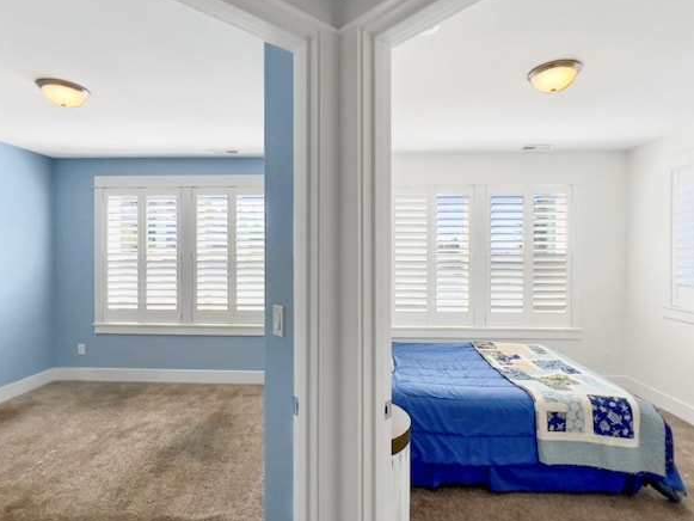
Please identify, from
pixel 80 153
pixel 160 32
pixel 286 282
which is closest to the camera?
pixel 286 282

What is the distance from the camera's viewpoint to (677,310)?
3.31 m

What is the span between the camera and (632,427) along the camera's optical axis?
216 centimetres

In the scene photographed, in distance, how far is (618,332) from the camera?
397cm

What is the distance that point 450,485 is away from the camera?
2303 millimetres

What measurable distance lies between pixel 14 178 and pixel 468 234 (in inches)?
178

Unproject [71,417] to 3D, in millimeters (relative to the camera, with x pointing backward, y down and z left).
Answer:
(-3178, 1320, 2323)

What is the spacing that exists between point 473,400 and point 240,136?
279 cm

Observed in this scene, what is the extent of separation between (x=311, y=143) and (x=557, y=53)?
1.67 meters

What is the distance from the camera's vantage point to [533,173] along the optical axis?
13.1ft

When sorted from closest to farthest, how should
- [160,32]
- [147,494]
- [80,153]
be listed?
[160,32]
[147,494]
[80,153]

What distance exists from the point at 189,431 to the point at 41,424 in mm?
1256

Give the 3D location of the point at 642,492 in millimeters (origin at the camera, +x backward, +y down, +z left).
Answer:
(-2260, 1338, -1696)

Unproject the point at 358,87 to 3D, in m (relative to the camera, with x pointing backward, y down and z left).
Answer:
(-1.11, -0.50, -0.03)

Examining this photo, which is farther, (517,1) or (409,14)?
(517,1)

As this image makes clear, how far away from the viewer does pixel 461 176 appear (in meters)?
4.02

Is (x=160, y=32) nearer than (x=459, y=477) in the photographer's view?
Yes

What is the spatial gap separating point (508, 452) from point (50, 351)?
4.50 m

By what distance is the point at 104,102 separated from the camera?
8.54ft

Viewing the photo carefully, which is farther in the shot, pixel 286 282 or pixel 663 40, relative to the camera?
pixel 663 40

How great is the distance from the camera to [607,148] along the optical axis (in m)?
3.84

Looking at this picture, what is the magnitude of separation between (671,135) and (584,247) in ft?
3.86

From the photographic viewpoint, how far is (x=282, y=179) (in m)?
1.43
